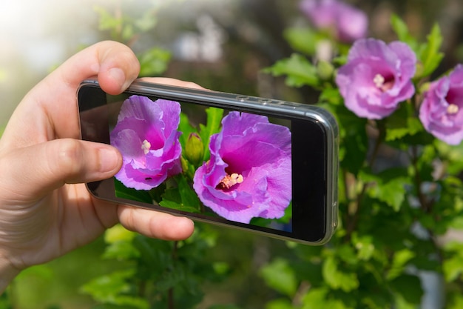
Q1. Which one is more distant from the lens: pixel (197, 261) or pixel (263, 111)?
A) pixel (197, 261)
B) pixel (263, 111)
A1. A

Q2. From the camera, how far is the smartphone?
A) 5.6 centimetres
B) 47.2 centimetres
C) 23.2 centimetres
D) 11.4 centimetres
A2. B

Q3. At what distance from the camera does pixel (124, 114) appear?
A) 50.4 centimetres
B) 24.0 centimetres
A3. A

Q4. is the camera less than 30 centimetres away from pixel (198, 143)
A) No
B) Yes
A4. A

